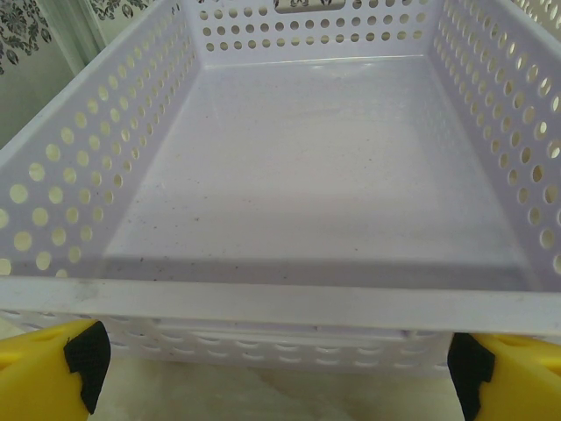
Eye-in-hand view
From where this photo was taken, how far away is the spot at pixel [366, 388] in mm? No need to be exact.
145

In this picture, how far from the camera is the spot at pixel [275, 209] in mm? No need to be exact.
219

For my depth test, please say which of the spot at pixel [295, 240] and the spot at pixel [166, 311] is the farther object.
spot at pixel [295, 240]

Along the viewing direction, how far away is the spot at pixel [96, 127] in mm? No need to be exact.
206

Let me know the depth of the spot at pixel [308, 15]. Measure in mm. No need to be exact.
329

